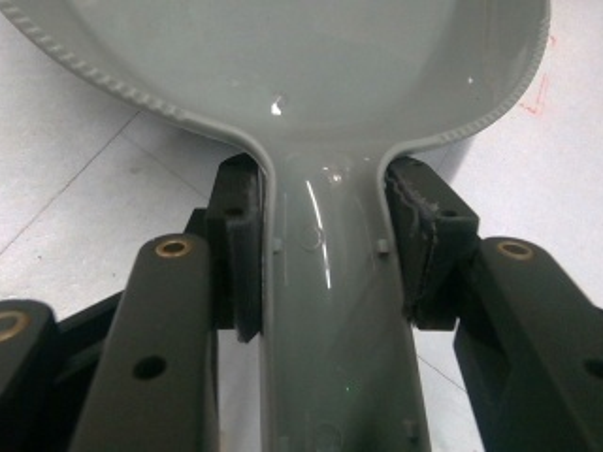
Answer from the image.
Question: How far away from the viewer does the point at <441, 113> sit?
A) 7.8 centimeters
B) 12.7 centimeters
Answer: B

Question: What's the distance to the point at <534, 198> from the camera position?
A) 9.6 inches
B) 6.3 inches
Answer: B

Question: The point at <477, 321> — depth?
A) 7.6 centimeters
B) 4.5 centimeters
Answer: A

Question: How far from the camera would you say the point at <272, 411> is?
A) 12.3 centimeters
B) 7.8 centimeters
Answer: B

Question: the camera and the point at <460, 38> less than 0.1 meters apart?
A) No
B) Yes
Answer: A

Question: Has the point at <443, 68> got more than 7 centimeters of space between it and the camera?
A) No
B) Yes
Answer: B

